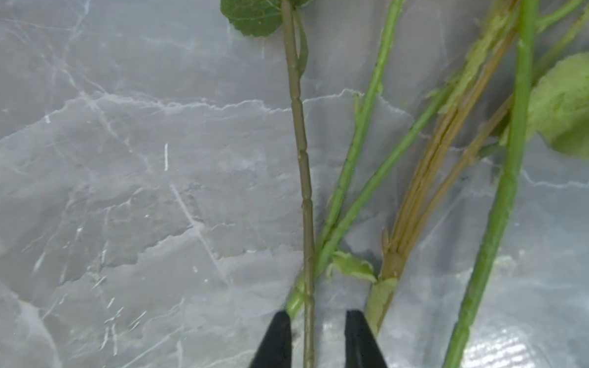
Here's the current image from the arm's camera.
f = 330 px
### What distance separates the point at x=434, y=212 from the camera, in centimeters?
13.1 cm

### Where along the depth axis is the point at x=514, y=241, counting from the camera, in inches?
4.9 in

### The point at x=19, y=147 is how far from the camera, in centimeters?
18.2 cm

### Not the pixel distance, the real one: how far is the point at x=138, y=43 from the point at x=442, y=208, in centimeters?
15.6 cm

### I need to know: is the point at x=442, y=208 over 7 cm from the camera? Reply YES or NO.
YES

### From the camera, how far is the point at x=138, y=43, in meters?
0.160 m

